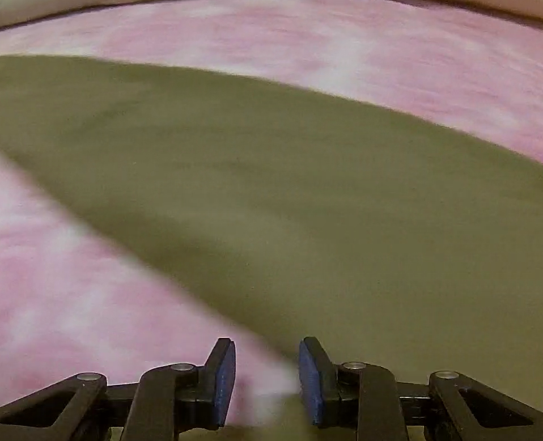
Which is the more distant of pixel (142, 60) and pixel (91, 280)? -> pixel (142, 60)
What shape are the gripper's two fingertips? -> They are narrow and upright, tapering towards their tips.
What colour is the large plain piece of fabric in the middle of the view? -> Olive green
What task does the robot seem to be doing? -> Probably handling or folding cloth
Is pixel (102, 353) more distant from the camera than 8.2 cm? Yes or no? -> yes
